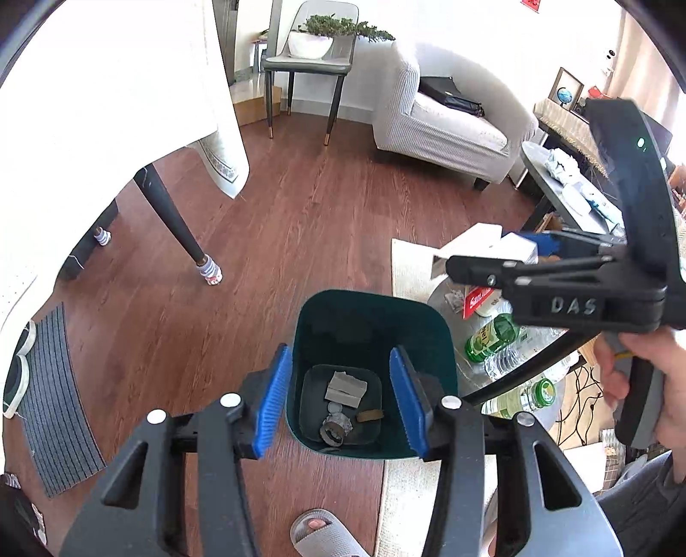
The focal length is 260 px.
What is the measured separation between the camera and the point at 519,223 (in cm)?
112.7

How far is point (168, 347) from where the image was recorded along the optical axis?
534 mm

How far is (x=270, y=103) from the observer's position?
1.05 meters

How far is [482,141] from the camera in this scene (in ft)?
2.99

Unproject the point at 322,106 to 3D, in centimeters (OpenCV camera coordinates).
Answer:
(-12.0, -114.4, 142.2)

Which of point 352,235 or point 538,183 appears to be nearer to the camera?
point 538,183

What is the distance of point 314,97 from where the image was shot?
137.2 cm

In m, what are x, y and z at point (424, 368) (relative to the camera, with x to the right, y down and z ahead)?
(0.138, 0.140, 0.405)

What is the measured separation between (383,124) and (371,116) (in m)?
0.62

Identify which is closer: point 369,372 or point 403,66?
point 369,372

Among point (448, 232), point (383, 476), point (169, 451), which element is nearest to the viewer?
point (169, 451)

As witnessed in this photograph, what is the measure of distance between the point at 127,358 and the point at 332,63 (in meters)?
1.35

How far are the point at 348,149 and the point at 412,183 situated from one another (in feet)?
1.25

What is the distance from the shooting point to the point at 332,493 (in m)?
0.42

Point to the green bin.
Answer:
(373, 446)

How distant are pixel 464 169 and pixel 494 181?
19.9 centimetres

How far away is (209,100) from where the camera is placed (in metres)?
0.27

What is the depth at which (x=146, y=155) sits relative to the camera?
230 millimetres
